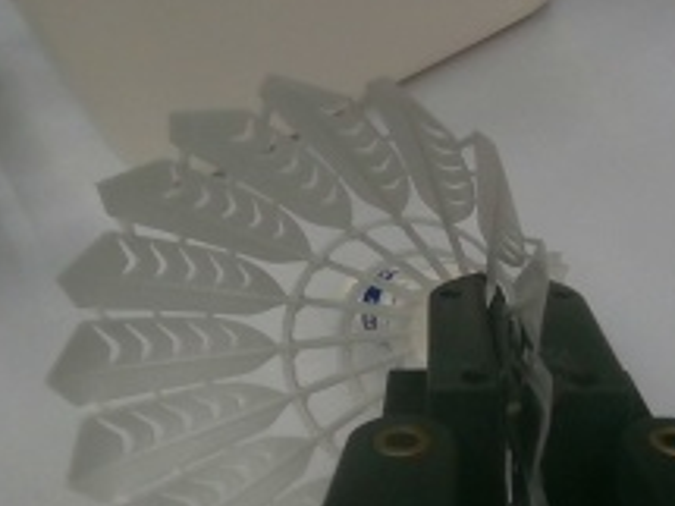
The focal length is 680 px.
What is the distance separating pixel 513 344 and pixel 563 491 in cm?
2.4

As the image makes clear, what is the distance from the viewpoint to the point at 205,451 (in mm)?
146

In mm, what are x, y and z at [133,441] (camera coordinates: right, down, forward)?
(-39, 37, 136)

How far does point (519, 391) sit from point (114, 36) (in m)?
0.20

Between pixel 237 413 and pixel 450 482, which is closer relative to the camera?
pixel 450 482

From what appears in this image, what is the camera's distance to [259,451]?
0.15 meters

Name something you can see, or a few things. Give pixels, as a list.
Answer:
- white shuttlecock (287,300)

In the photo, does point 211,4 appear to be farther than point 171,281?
Yes

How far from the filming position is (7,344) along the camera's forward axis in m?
0.28

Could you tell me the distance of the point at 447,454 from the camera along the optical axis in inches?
2.63

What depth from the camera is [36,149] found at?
34.2 centimetres

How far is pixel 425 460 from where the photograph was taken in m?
0.07

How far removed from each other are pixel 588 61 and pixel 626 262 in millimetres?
121

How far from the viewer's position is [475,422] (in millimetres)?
76

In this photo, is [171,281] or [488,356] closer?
[488,356]

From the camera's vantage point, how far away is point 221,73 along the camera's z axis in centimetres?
26.8

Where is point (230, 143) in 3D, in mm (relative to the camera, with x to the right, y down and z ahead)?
(-20, -21, 140)
